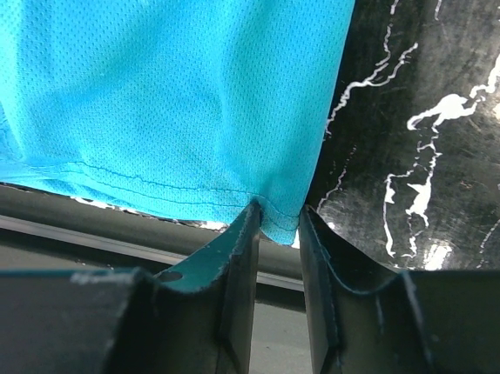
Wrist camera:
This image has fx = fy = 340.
Input: Is the teal cloth at column 167, row 82 rightward of where the gripper currently is? (yes/no)
Output: no
Input: Depth to the teal cloth at column 167, row 82, please. (Unit: cm) Tell me briefly.
Output: Depth: 12.2cm.
